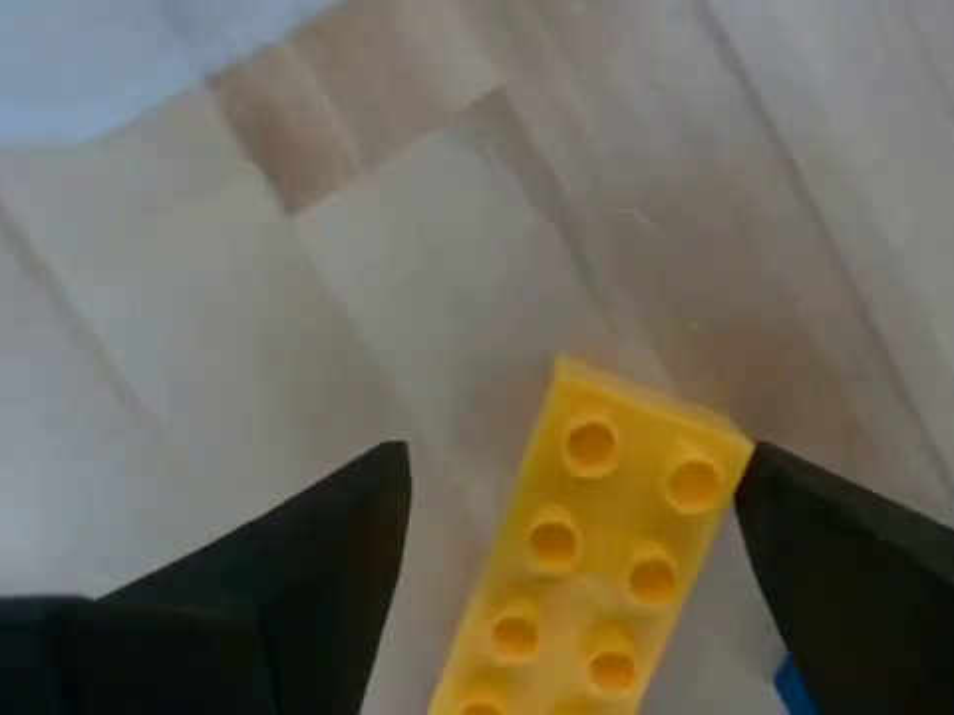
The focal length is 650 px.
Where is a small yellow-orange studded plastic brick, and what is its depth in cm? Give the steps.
Pixel: (636, 457)
Edges: (497, 535), (683, 604)
Size in pixels = √((683 - 497)² + (604 - 535)²) = 198 px
Physical size ≈ 3.1 cm
Distance from the camera = focal length × physical size / size in pixels = 650 × 3.1 / 198 = 10.2 cm
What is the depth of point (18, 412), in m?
0.125
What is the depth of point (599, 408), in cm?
9.7
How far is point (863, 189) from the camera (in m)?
0.110
